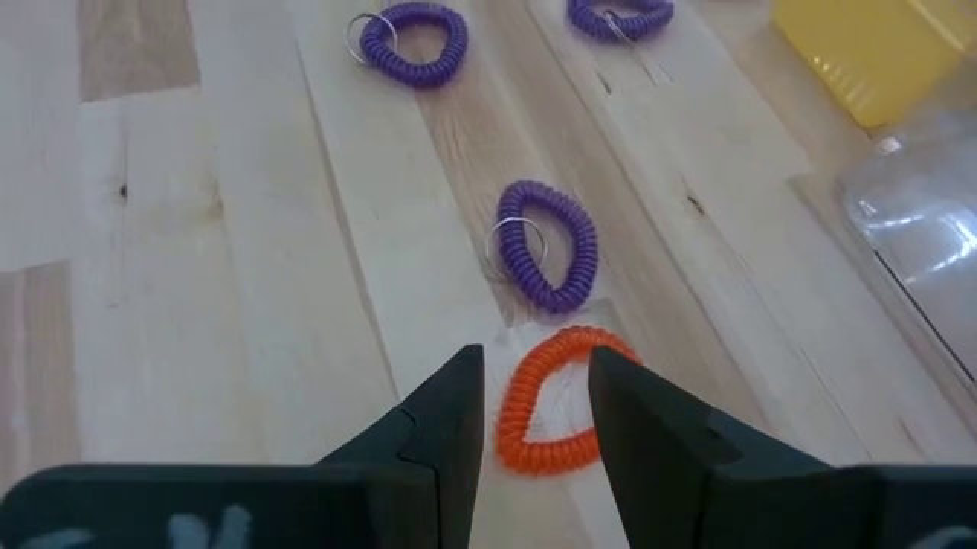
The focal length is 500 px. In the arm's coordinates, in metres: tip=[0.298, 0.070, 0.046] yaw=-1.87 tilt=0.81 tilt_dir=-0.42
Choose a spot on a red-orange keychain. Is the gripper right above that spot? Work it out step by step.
Red-orange keychain: at (551, 400)
Spot straight below the gripper: (500, 409)
Offset right in the image ≈ 0.017 m
Offset up in the image ≈ 0.004 m
Image right, in the arm's axes = (cos(yaw), sin(yaw)) = (cos(-1.87), sin(-1.87)) = (-0.295, -0.956)
Image up, in the arm's axes = (-sin(yaw), cos(yaw)) = (0.956, -0.295)
Move = offset right · image right + offset up · image up = 0.017 · (-0.295, -0.956) + 0.004 · (0.956, -0.295) = (-0.001, -0.017) m
Goal = tip + move = (0.298, 0.070) + (-0.001, -0.017) = (0.297, 0.053) m
Length of the move = √((-0.001)² + (-0.017)²) = 0.017 m
Lined up (within 0.02 m)? 0.017 < 0.02, so yes
